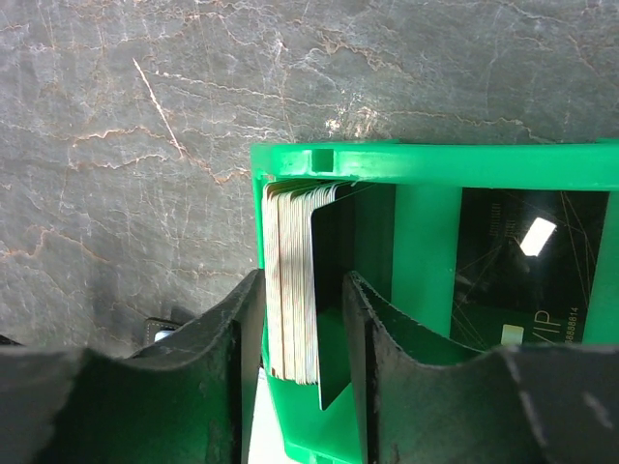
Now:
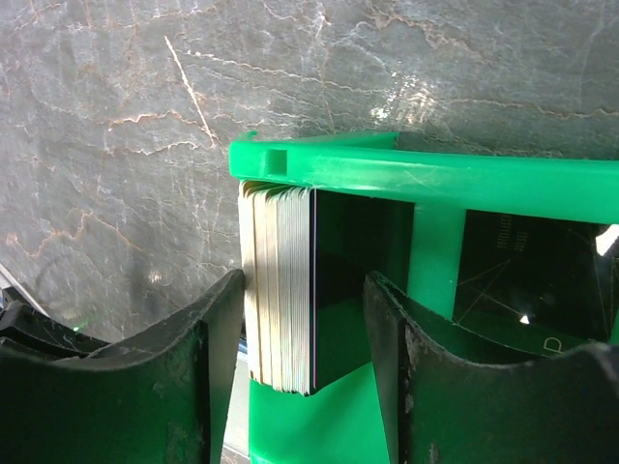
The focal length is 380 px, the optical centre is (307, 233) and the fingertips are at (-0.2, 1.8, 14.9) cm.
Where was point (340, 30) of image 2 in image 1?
[297, 55]
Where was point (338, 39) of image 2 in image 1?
[295, 62]
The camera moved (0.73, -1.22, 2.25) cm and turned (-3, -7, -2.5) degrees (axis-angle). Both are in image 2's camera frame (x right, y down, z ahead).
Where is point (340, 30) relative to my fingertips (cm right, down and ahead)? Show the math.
Same point in image 1: (297, 55)
Lens distortion: small, but the point shifts too little to triangulate reliably
Estimated depth ≈ 16.0 cm
Right of the camera = (x - centre x) * depth / focal length = (340 - 307) * 16.0 / 380 = 1.4 cm
Down from the camera = (y - centre y) * depth / focal length = (30 - 233) * 16.0 / 380 = -8.5 cm
Offset = (right, down, depth) - fingertips = (1.4, -8.5, 16.0) - (-0.2, 1.8, 14.9) = (1.6, -10.3, 1.1) cm
Between the fingers? no
